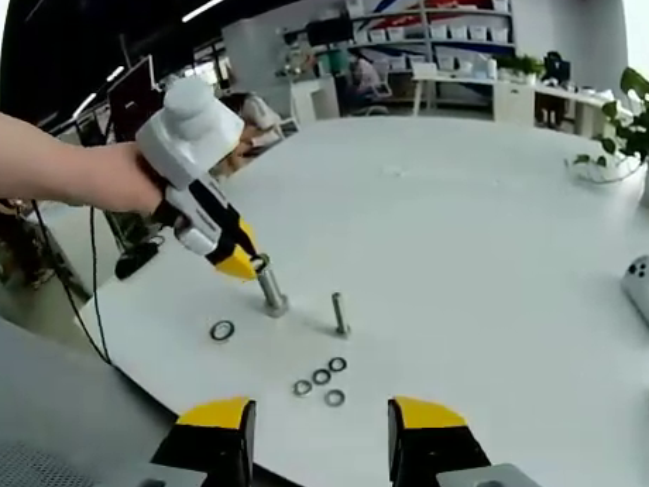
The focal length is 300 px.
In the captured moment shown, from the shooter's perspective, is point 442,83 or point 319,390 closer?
point 319,390

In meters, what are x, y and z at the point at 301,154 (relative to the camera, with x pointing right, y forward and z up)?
(-0.068, 0.881, 0.271)

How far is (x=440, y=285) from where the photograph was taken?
35.1cm

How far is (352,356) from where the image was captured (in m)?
0.294

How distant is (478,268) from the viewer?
1.185 ft

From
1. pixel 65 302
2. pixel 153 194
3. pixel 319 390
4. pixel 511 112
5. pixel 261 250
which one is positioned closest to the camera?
pixel 153 194

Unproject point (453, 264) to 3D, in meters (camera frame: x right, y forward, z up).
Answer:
(0.175, 0.378, -0.026)

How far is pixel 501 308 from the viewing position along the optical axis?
30.2cm

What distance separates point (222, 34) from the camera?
14.091 ft

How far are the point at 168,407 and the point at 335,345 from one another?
20.6 cm

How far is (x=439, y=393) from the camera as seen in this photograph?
0.787 ft

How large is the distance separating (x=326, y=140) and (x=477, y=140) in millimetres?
485

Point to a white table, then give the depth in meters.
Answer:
(470, 213), 0.469 meters

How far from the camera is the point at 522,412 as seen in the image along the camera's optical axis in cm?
19.8

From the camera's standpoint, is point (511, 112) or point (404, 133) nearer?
point (404, 133)

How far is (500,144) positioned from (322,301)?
2.416ft

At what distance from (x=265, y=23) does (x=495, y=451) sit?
6.015 metres

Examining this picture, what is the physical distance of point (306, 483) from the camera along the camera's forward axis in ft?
0.621
